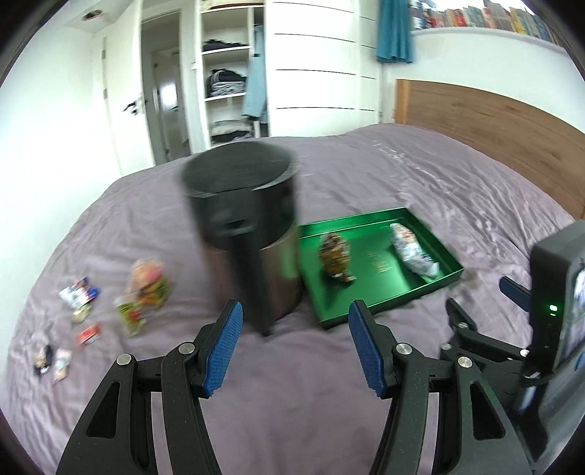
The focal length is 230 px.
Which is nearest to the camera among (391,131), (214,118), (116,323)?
(116,323)

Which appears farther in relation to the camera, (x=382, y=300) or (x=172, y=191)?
(x=172, y=191)

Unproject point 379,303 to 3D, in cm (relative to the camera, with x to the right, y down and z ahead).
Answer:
(12.6, 8.3, 30.3)

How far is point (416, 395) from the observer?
0.05 m

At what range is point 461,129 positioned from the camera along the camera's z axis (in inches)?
34.23

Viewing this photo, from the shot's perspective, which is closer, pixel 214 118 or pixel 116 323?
pixel 116 323

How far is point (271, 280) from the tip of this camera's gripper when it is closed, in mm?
139

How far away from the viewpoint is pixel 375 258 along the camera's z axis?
41.3 centimetres

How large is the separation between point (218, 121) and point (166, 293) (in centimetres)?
176.8

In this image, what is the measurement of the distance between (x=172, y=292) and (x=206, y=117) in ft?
4.45

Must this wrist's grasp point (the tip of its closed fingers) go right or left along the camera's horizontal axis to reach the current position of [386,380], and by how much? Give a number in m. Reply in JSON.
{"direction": "right", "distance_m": 0.032}

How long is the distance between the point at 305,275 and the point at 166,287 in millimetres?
239

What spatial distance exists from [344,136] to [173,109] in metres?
3.00

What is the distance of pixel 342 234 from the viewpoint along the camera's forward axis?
472 millimetres

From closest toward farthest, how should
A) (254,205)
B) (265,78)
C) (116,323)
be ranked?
(254,205)
(116,323)
(265,78)

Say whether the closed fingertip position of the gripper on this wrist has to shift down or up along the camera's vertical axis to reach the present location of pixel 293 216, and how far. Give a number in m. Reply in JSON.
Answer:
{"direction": "up", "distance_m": 0.068}

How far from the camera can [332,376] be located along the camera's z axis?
0.23 m

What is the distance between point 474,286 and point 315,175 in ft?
1.79

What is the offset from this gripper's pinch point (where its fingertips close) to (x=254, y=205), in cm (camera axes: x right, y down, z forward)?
(-3.3, -6.9, 5.8)

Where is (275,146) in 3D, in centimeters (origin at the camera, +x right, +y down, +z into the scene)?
(-2.1, -11.7, 24.3)

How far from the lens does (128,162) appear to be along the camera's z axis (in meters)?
1.52

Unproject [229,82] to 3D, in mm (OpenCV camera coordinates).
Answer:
(-458, -1171, 1239)

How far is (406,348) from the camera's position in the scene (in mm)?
71

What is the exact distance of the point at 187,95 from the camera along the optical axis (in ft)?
4.95

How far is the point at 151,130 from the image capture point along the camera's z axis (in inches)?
95.94

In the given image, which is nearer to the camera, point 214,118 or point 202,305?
point 202,305

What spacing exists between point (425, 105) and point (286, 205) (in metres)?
1.49
